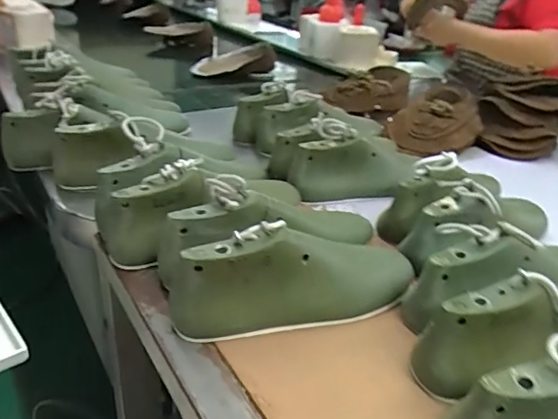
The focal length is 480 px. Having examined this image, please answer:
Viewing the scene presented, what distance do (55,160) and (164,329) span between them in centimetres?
33.4

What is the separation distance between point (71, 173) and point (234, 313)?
356mm

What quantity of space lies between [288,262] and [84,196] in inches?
13.90

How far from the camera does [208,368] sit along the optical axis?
15.98 inches

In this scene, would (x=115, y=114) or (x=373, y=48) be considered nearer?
(x=115, y=114)

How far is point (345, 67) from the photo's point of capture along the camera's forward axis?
151.6 cm

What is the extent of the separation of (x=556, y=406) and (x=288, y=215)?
29.1 centimetres

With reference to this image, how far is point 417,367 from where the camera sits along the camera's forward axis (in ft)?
1.30

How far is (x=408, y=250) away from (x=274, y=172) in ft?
0.73

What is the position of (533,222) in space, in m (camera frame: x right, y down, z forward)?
(0.333, 0.017, 0.623)

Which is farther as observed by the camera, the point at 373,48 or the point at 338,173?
the point at 373,48

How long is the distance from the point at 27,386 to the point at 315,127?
88.8cm

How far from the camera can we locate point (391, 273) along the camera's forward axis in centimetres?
51.1

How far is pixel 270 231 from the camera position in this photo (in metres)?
0.43

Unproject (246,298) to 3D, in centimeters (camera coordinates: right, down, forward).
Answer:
(-2.9, 7.9, 42.4)

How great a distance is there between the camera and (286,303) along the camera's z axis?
17.50 inches

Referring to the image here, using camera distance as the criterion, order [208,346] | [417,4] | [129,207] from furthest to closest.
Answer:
[417,4] → [129,207] → [208,346]

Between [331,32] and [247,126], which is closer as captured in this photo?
[247,126]

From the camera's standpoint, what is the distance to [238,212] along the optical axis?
47.9 centimetres

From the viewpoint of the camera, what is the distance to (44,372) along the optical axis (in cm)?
107.6

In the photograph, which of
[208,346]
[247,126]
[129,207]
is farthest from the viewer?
[247,126]

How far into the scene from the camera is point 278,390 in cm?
38.8

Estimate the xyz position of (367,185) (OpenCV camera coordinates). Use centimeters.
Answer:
(12.7, -3.5, 68.2)
